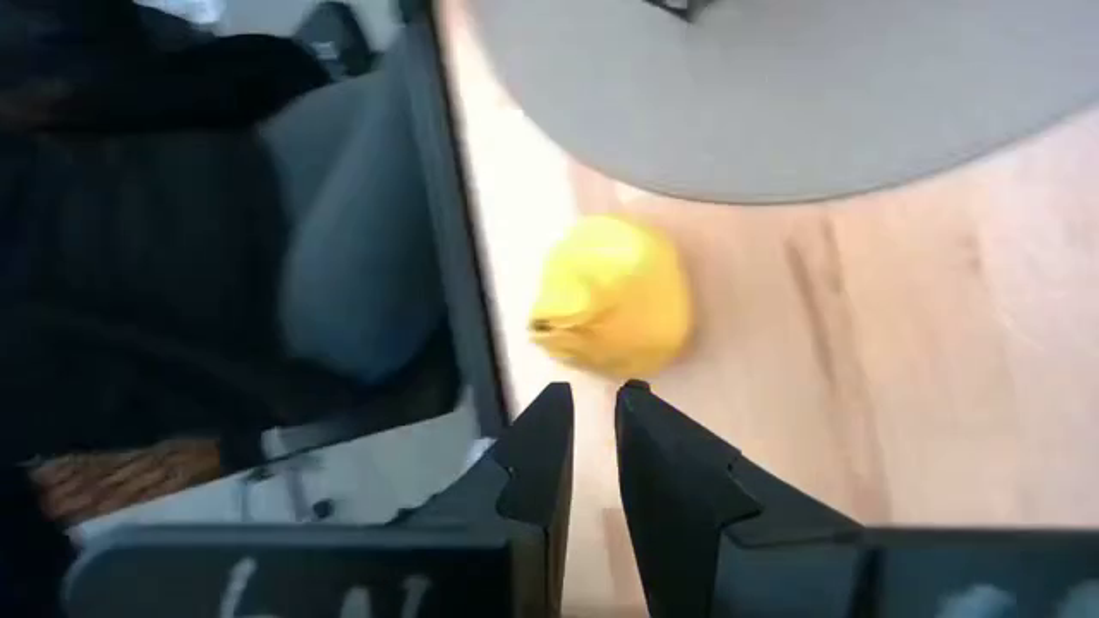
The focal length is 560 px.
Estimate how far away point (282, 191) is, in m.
0.599
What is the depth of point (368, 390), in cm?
63.1
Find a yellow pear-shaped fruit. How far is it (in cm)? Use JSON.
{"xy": [612, 320], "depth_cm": 22.2}
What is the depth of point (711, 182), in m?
0.260
